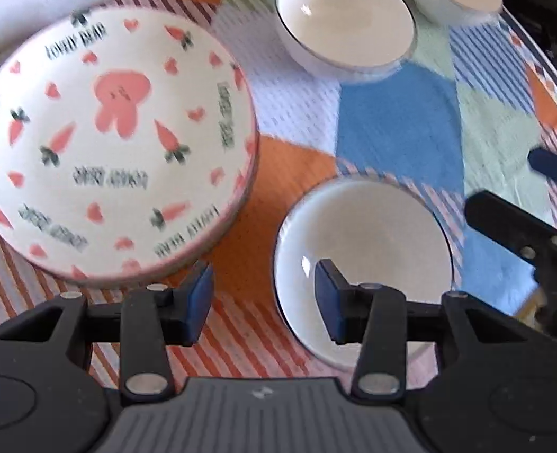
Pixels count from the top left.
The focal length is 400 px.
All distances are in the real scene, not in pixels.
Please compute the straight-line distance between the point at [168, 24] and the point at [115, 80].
58 millimetres.
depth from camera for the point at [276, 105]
319 millimetres.
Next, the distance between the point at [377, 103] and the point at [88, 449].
350 millimetres.
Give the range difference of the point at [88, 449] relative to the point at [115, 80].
-222 millimetres.
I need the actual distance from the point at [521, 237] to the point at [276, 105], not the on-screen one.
218 millimetres.
